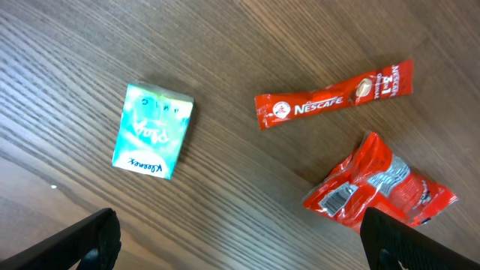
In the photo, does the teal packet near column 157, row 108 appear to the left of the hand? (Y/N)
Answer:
Y.
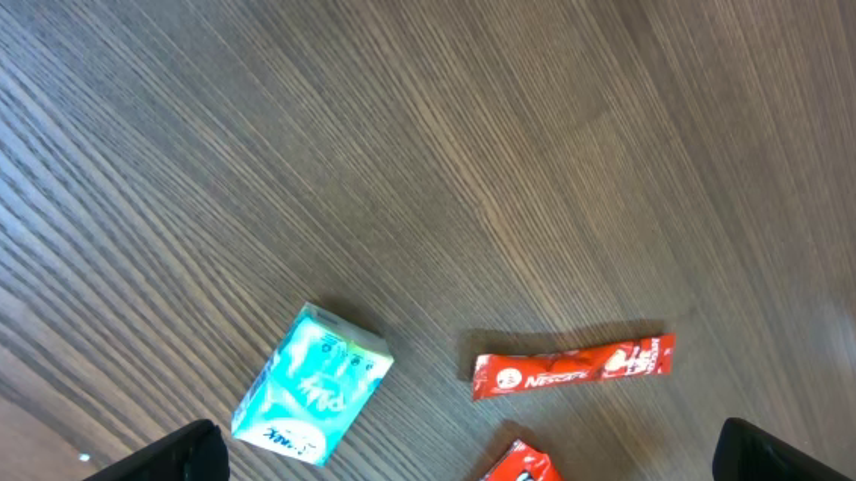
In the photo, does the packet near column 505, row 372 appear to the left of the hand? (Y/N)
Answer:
N.
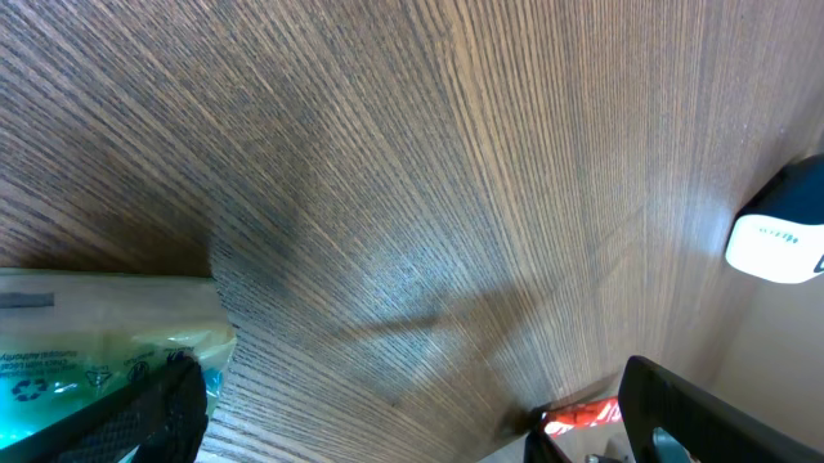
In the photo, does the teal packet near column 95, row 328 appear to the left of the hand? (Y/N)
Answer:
Y.
